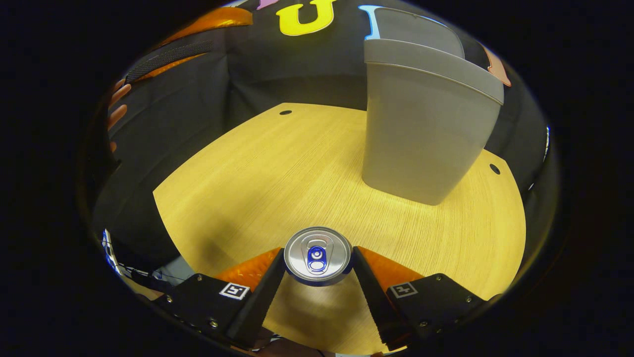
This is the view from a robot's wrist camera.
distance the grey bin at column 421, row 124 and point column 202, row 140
about 1.063 m

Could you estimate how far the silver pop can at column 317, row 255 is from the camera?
about 0.121 m

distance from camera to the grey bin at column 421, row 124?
about 0.150 m

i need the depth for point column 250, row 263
about 0.108 m

